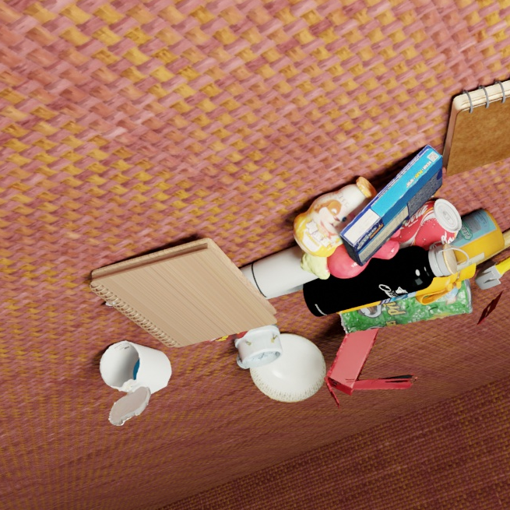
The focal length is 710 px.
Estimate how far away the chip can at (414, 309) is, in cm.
121.4
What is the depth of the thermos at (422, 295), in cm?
112.3
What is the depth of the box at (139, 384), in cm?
111.6
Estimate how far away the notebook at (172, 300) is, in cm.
92.5
